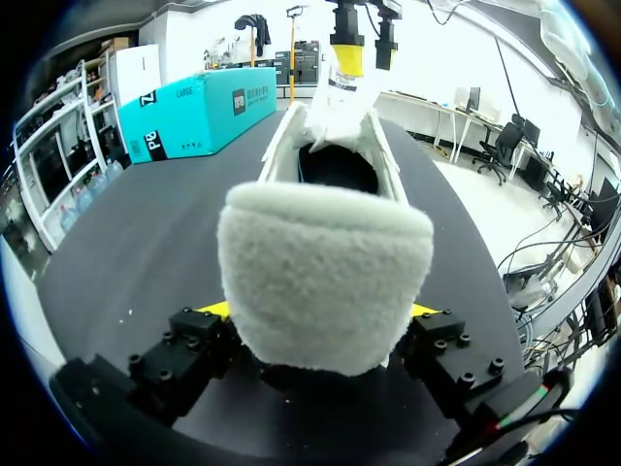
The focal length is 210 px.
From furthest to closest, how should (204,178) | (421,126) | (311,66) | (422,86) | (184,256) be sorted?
(421,126) > (422,86) > (311,66) > (204,178) > (184,256)

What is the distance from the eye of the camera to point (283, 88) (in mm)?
2412

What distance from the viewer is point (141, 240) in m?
0.170

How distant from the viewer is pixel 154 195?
9.20 inches

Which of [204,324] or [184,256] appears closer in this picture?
[204,324]

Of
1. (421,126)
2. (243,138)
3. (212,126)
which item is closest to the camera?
(212,126)

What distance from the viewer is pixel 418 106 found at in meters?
2.432

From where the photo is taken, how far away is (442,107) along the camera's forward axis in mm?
1901

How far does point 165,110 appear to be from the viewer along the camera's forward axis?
254 mm

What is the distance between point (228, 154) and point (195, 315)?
320 millimetres

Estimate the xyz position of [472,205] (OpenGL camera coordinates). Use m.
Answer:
(1.509, 0.217, -1.539)

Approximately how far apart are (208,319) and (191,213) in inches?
6.98

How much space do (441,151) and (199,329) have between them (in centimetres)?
332.2

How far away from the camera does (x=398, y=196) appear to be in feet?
0.292

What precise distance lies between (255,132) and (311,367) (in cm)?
46.1

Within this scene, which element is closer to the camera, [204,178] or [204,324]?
[204,324]

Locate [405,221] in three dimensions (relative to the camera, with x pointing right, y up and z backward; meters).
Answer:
(0.022, 0.002, -0.047)

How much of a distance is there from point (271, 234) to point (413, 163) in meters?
0.345

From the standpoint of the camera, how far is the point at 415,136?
2782 mm

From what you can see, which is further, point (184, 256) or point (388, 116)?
point (388, 116)

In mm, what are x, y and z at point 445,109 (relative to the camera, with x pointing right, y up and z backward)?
(1677, 1526, -1900)

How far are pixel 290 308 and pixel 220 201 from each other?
0.205 metres

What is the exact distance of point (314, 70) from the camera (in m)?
2.036
